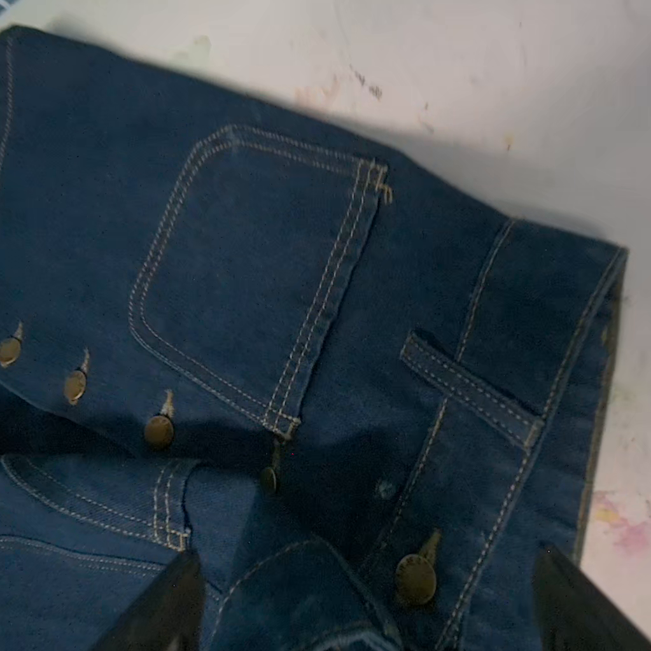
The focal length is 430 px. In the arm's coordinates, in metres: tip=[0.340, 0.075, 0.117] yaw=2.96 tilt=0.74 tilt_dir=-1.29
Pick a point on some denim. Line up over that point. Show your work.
Denim: pixel (213, 252)
Going straight down, the gripper lands at: (444, 487)
Error right in the picture ≈ -0.127 m
Error up in the picture ≈ 0.110 m
Picture right, in the arm's axes = (cos(yaw), sin(yaw)) = (cos(2.96), sin(2.96)) = (-0.984, 0.181)
Picture up, in the arm's axes = (-sin(yaw), cos(yaw)) = (-0.181, -0.984)
Move = error right · picture right + error up · picture up = -0.127 · (-0.984, 0.181) + 0.110 · (-0.181, -0.984) = (0.105, -0.131) m
Target = tip + move = (0.340, 0.075) + (0.105, -0.131) = (0.445, -0.056) m
Distance to move = √(0.105² + (-0.131)²) = 0.168 m
Lined up to begin with (within 0.02 m)? 0.168 ≥ 0.02, so no
